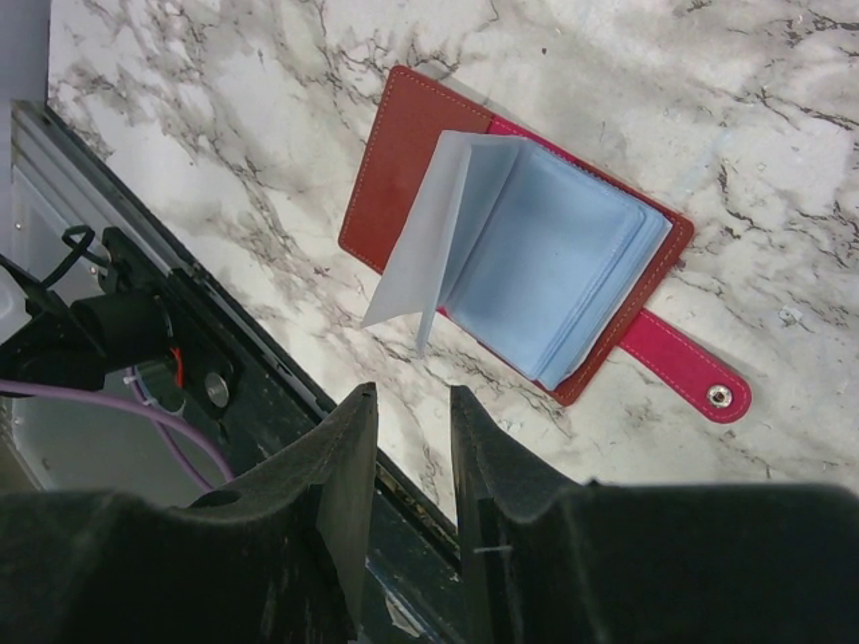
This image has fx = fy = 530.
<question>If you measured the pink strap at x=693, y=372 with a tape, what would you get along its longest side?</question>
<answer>5.7 cm</answer>
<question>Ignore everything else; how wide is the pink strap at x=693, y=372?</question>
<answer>2.0 cm</answer>
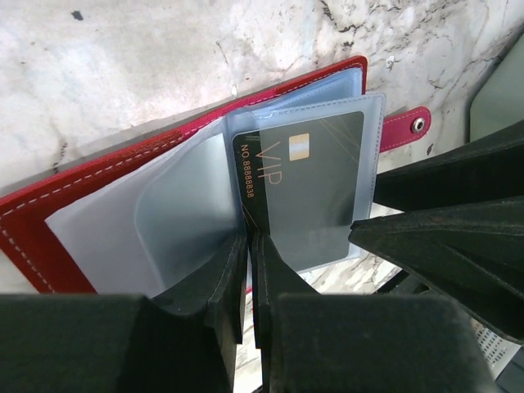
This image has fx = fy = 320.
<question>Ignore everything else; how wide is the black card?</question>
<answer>5.3 cm</answer>
